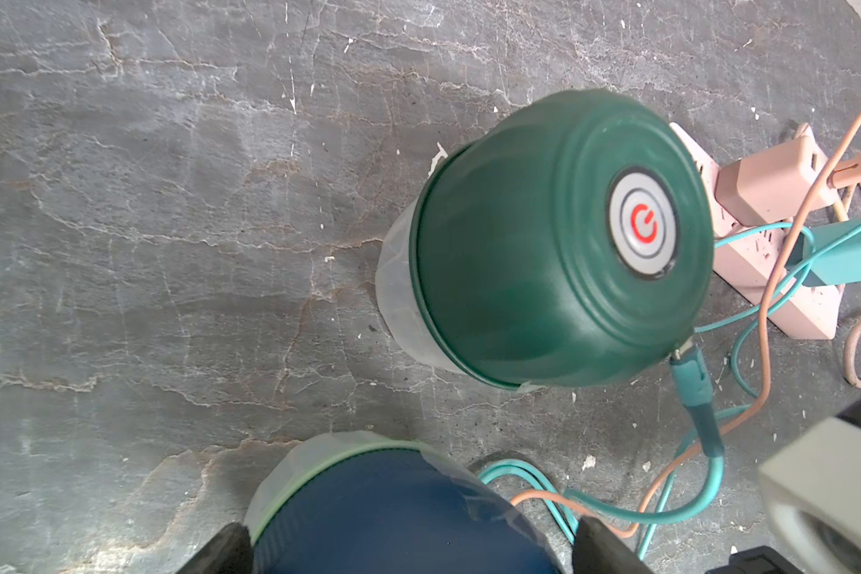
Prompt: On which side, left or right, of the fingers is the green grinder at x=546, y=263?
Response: right

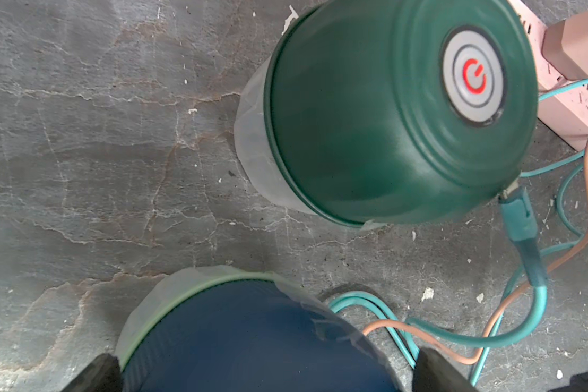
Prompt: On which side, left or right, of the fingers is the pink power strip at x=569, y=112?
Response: right

